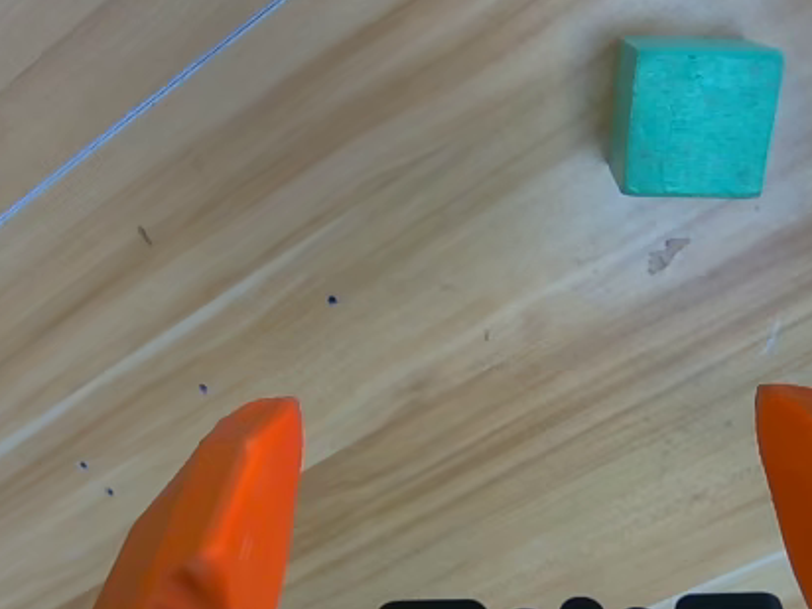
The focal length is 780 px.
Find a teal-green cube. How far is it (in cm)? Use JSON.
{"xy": [694, 99], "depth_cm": 21.2}
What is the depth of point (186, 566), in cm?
9.3
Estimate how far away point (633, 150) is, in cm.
21.9
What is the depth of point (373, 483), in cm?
32.5
